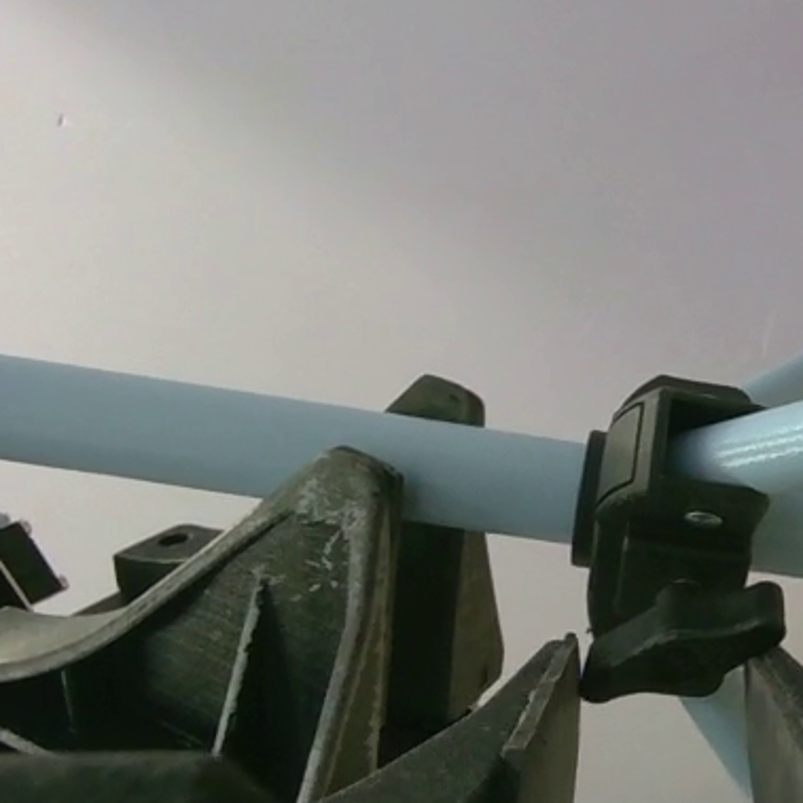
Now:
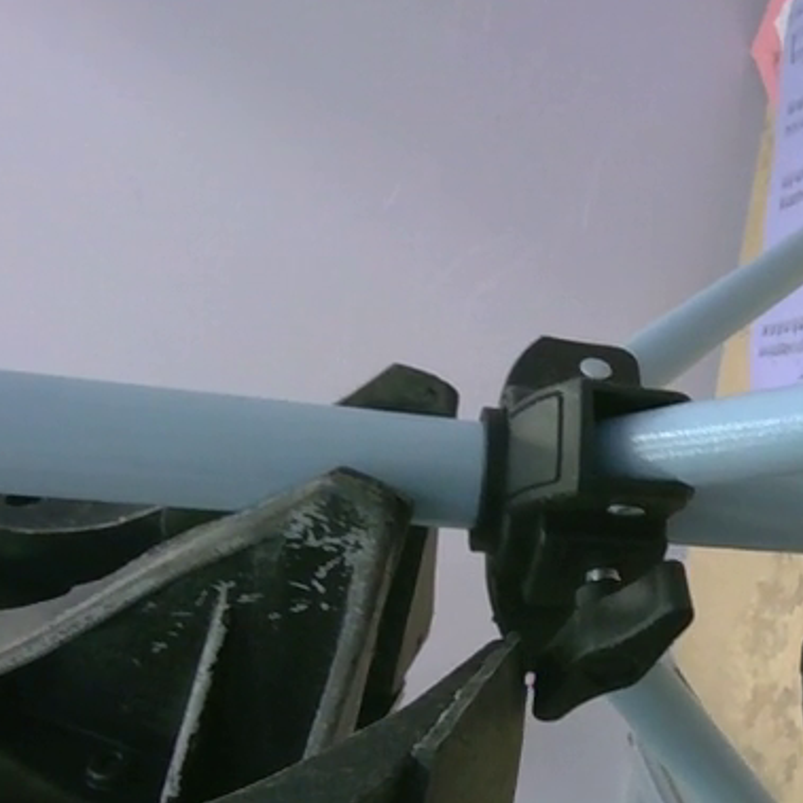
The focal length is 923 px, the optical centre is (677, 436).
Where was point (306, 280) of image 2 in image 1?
[506, 406]
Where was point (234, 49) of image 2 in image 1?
[457, 207]
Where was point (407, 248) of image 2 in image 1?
[597, 377]
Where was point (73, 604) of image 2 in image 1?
moved
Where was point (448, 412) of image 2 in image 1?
moved
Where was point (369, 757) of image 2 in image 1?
on the gripper
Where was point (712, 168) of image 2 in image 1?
out of view
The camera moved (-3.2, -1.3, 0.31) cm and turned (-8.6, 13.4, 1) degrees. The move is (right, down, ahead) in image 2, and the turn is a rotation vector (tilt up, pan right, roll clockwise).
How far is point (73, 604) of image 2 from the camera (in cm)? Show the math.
In image 1: it moved, so can't triangulate
Estimated depth: about 15.4 cm
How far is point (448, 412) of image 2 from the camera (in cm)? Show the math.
In image 1: it moved, so can't triangulate
Estimated depth: about 15.9 cm
